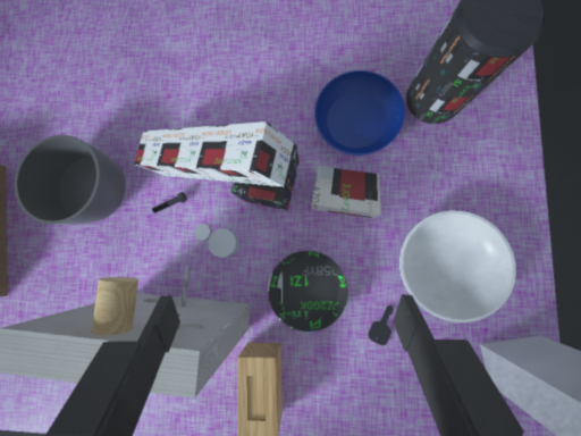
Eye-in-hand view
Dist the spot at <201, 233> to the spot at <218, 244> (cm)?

3.4

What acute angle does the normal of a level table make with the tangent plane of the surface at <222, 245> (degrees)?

90

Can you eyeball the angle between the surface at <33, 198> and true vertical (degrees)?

3

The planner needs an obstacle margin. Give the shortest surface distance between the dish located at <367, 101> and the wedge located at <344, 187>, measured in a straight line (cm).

2.0

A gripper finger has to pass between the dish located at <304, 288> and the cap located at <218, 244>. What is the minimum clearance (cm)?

5.3

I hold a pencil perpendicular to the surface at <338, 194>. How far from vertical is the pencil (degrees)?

34

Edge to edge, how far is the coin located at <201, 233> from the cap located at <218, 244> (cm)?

0.7

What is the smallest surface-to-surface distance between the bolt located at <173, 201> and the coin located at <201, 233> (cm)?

3.3

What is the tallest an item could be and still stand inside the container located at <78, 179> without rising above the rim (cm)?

4.6

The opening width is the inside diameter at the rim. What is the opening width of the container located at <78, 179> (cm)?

9.6

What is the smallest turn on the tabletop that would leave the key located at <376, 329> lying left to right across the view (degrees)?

65

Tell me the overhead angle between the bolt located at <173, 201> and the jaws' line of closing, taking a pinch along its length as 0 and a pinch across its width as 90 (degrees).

24

